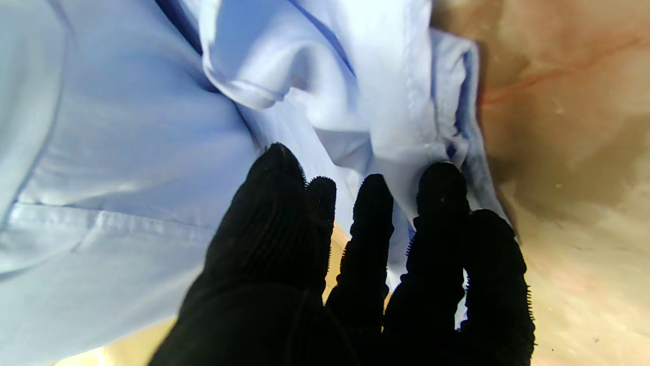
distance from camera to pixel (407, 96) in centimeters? It's about 9.5cm away.
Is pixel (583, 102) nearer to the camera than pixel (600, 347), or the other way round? It looks like pixel (583, 102) is nearer.
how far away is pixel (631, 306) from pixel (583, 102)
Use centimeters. It comes to 8.8cm.
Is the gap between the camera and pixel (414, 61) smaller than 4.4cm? no
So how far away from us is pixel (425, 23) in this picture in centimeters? I'd say 8.1cm.
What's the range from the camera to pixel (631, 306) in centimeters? Maybe 10.2cm.
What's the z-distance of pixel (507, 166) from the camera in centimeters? About 10.2cm.
